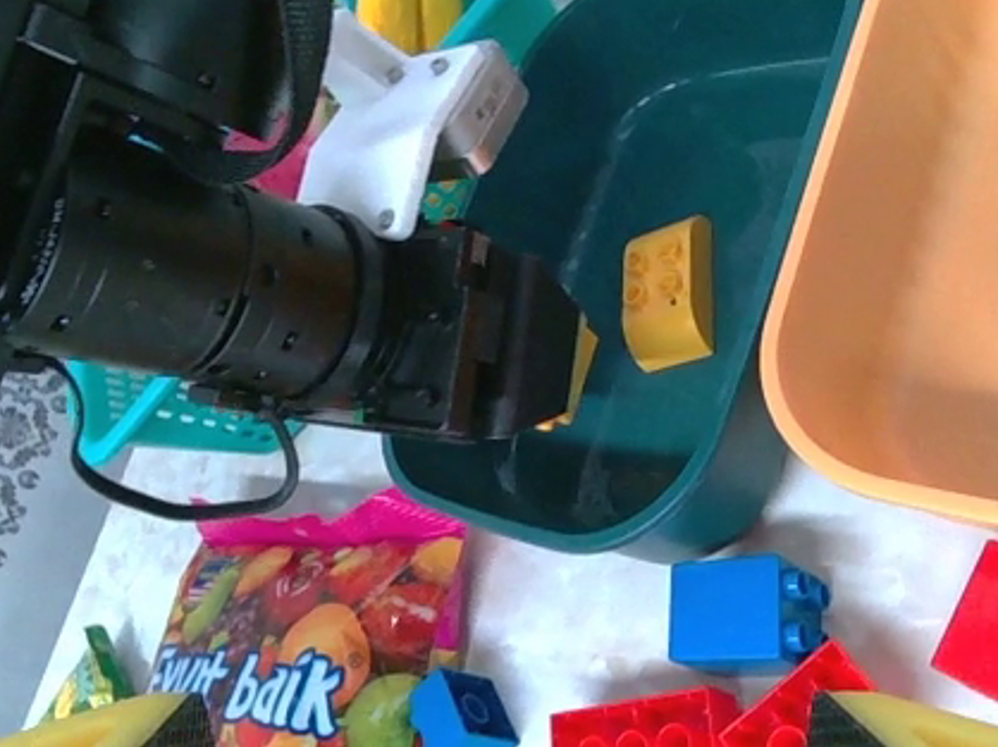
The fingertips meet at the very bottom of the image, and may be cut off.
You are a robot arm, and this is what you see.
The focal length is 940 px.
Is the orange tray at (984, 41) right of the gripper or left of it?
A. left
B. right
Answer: B
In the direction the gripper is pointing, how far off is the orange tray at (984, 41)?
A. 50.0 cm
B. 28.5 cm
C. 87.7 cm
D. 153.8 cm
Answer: B
